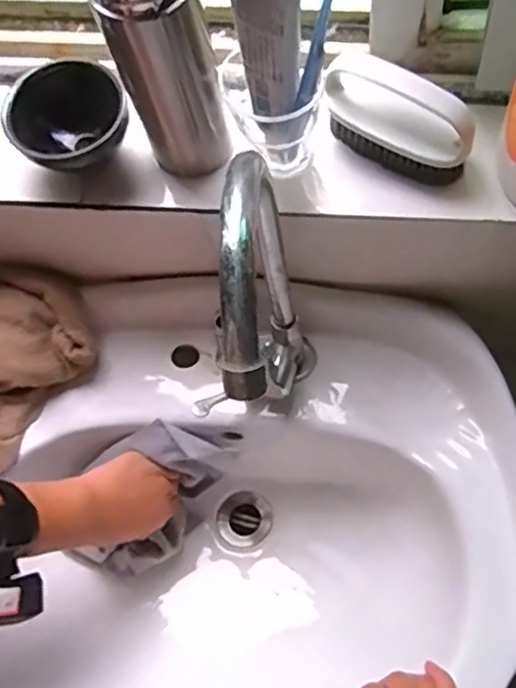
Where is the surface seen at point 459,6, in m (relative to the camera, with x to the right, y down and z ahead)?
(0.150, -0.248, 0.476)

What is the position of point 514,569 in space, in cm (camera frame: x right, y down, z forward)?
(20.9, 18.4, 49.1)

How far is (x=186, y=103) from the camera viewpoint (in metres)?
0.476

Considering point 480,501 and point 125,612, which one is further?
point 125,612

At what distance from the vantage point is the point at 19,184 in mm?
534

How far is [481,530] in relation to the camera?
0.521 meters

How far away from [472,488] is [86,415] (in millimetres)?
358

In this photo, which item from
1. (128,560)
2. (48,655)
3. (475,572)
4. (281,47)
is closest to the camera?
(281,47)

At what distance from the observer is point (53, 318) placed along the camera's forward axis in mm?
607

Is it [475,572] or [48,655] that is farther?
[48,655]

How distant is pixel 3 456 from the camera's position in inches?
23.75

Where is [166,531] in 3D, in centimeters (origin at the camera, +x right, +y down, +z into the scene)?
(-9.2, 19.6, 67.4)

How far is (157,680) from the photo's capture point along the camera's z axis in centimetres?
62.6

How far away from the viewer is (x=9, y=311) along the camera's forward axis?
23.85 inches

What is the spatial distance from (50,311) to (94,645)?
317mm

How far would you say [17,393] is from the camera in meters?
0.615

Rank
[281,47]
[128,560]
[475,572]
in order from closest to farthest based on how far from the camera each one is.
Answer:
[281,47] < [475,572] < [128,560]

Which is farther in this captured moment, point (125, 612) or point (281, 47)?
point (125, 612)

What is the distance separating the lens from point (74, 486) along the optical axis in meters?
0.538

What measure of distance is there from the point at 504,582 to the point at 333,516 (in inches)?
8.81

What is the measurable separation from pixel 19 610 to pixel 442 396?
386 millimetres

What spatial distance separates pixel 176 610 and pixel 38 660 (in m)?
0.135

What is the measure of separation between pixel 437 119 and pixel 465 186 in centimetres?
5.8
